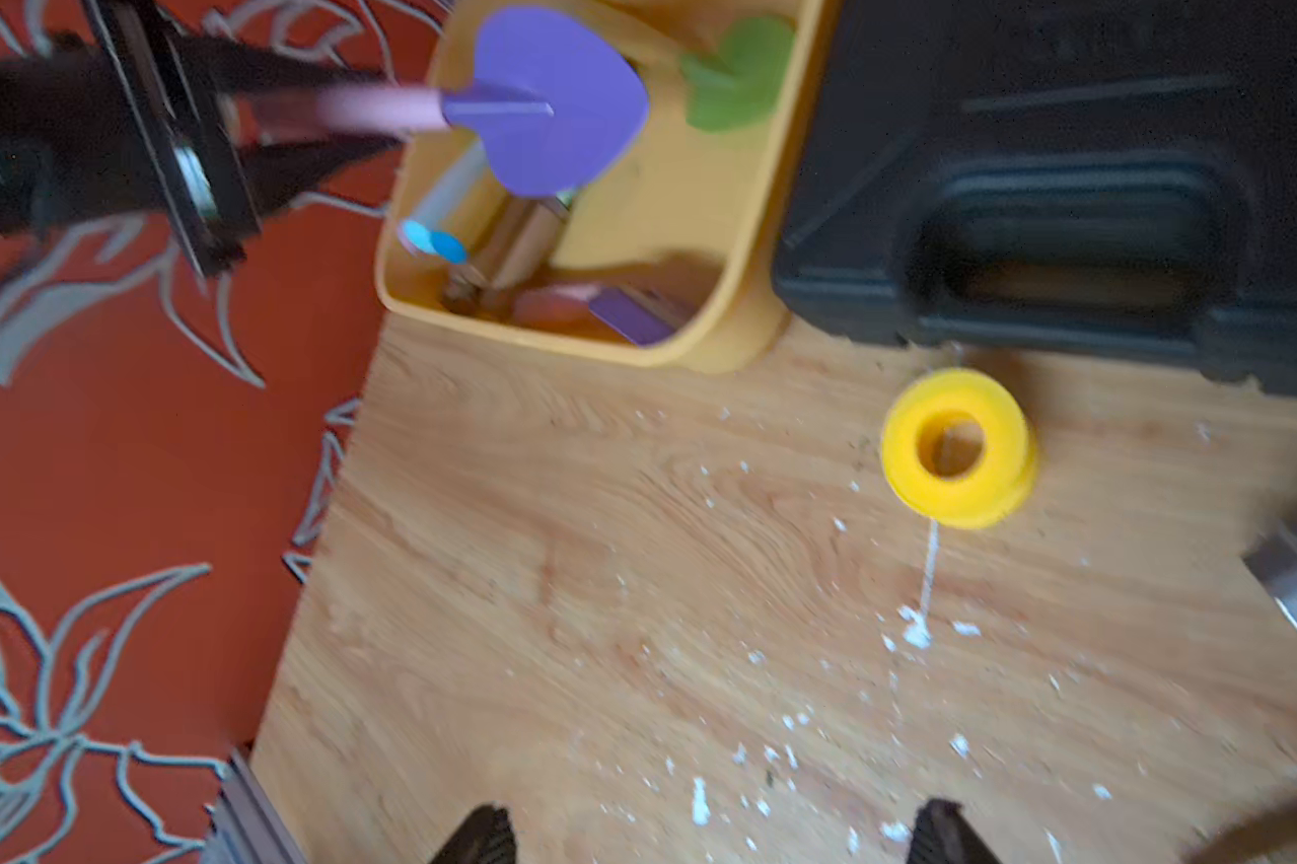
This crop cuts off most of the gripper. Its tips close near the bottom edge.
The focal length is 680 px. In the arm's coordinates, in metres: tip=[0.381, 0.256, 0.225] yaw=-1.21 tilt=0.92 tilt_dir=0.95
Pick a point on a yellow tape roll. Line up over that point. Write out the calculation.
Yellow tape roll: pixel (958, 449)
Going straight down, the gripper lands at: (1045, 724)
Gap right in the picture: about -0.023 m
Gap up in the picture: about 0.104 m
Picture right, in the arm's axes = (cos(yaw), sin(yaw)) = (cos(-1.21), sin(-1.21)) = (0.353, -0.936)
Picture up, in the arm's axes = (-sin(yaw), cos(yaw)) = (0.936, 0.353)
Move = gap right * picture right + gap up * picture up = -0.023 * (0.353, -0.936) + 0.104 * (0.936, 0.353) = (0.089, 0.058) m
Goal = tip + move = (0.381, 0.256) + (0.089, 0.058) = (0.470, 0.314) m
Distance to move = sqrt(0.089^2 + 0.058^2) = 0.106 m
Already lined up (within 0.02 m)? 0.106 >= 0.02, so no
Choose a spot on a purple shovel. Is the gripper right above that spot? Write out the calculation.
Purple shovel: pixel (544, 105)
Going straight down, the gripper lands at: (1045, 724)
Gap right in the picture: about -0.176 m
Gap up in the picture: about 0.266 m
Picture right, in the arm's axes = (cos(yaw), sin(yaw)) = (cos(-1.21), sin(-1.21)) = (0.353, -0.936)
Picture up, in the arm's axes = (-sin(yaw), cos(yaw)) = (0.936, 0.353)
Move = gap right * picture right + gap up * picture up = -0.176 * (0.353, -0.936) + 0.266 * (0.936, 0.353) = (0.187, 0.259) m
Goal = tip + move = (0.381, 0.256) + (0.187, 0.259) = (0.568, 0.515) m
Distance to move = sqrt(0.187^2 + 0.259^2) = 0.319 m
Lined up (within 0.02 m)? 0.319 >= 0.02, so no
